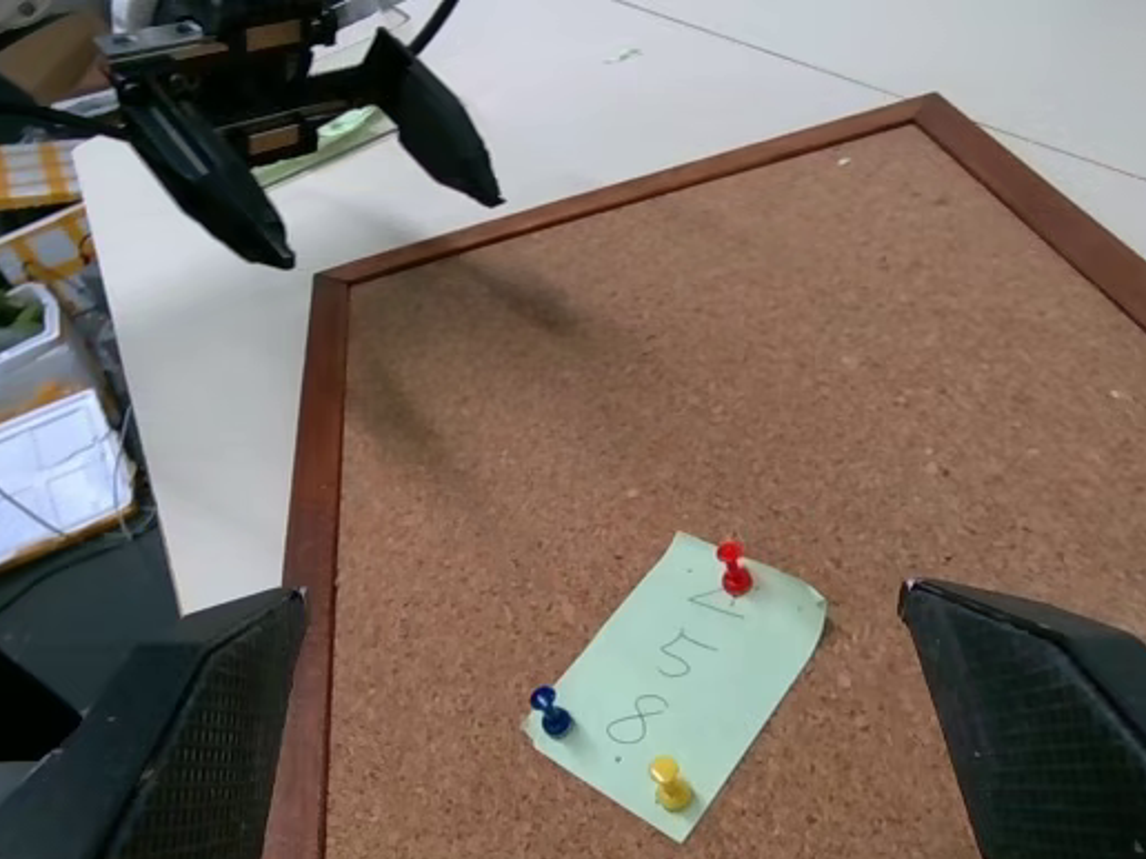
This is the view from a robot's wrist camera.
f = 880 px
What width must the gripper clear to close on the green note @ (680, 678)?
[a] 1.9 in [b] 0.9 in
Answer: [a] 1.9 in
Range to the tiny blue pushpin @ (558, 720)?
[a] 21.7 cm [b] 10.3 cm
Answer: [a] 21.7 cm
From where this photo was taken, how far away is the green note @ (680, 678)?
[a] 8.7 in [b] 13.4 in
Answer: [a] 8.7 in
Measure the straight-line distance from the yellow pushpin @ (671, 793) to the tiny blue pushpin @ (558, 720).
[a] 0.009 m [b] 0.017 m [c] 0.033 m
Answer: [c] 0.033 m
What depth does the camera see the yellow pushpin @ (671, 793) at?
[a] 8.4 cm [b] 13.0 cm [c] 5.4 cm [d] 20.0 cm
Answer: [d] 20.0 cm
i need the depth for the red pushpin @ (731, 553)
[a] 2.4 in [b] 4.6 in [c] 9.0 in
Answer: [c] 9.0 in
